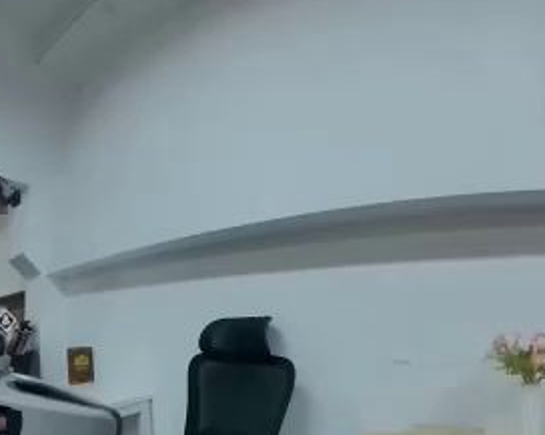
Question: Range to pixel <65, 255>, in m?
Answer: 2.0

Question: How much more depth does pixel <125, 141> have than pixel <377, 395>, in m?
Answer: 1.0

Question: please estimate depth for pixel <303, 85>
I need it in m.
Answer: 1.3

